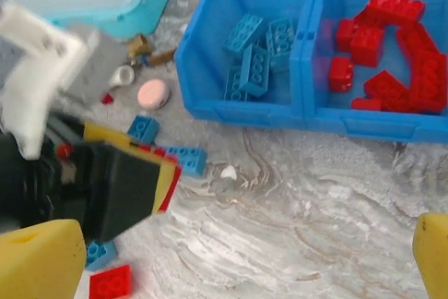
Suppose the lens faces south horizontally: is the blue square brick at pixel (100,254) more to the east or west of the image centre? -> east
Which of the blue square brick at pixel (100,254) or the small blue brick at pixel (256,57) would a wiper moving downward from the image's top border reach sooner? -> the small blue brick
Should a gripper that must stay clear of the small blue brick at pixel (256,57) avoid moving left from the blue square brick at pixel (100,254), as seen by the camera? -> no
